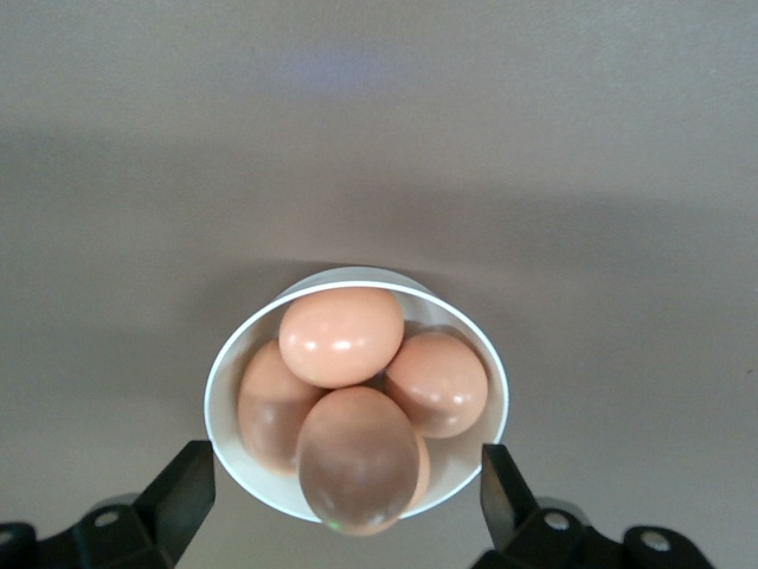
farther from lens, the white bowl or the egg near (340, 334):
the white bowl
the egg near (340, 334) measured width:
0.05 m
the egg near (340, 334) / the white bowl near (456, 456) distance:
0.08 m
